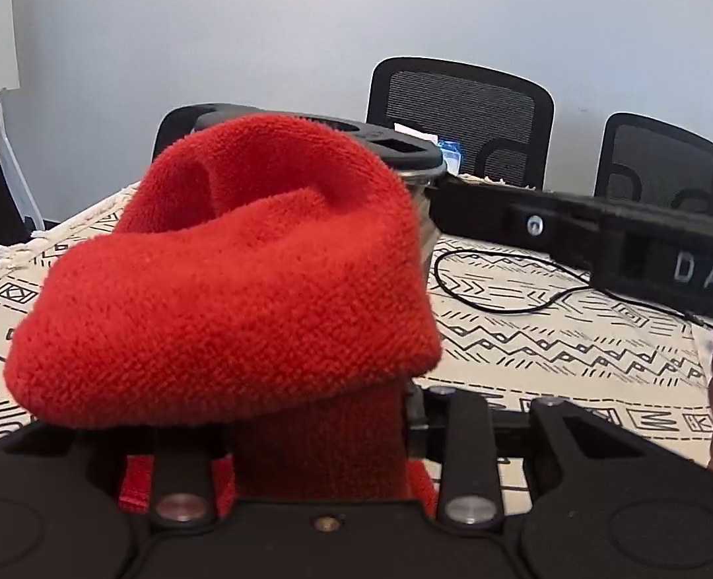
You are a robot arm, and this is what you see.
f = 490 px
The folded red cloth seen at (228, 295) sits 7 cm from the camera.
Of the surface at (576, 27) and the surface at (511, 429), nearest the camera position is the surface at (511, 429).
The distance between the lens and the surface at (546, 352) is 42 cm.
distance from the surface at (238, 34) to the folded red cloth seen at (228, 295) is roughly 174 cm
